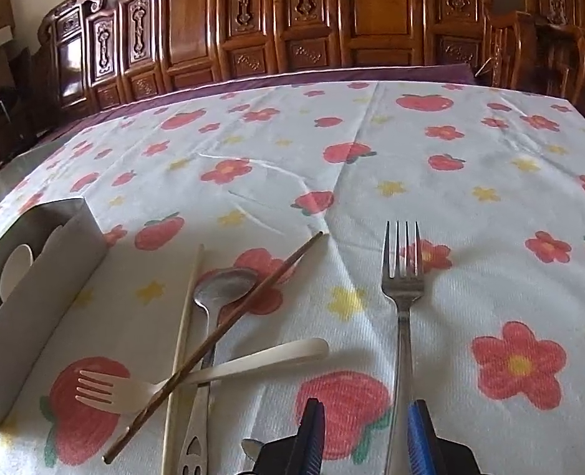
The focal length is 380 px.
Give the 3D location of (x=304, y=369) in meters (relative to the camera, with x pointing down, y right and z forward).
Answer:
(0.070, 0.005, 0.196)

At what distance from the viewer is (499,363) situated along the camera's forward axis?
173mm

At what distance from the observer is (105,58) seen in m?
1.457

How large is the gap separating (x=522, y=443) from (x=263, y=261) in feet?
0.665

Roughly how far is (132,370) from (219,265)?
0.099 metres

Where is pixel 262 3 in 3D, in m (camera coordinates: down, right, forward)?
(-0.836, -0.145, 1.182)

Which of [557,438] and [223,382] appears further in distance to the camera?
[223,382]

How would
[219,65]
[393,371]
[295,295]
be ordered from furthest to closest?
[219,65]
[295,295]
[393,371]

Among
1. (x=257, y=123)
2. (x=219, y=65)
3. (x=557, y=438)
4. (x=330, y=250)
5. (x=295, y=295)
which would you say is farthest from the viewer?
(x=219, y=65)

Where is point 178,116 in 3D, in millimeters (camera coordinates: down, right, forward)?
(-218, -205, 640)

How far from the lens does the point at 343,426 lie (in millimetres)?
166

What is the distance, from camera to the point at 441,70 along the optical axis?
101.0cm

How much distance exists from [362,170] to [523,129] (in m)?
0.233

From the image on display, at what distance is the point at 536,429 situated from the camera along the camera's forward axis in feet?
0.454

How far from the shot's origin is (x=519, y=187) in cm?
30.0

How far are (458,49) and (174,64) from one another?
102.8cm

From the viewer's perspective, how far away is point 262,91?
654 mm

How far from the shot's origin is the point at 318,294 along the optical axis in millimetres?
238

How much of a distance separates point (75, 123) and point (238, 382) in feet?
5.904

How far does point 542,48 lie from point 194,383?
958mm

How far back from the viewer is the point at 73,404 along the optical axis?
207 mm

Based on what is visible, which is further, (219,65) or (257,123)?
(219,65)

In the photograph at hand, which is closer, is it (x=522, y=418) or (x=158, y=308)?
(x=522, y=418)
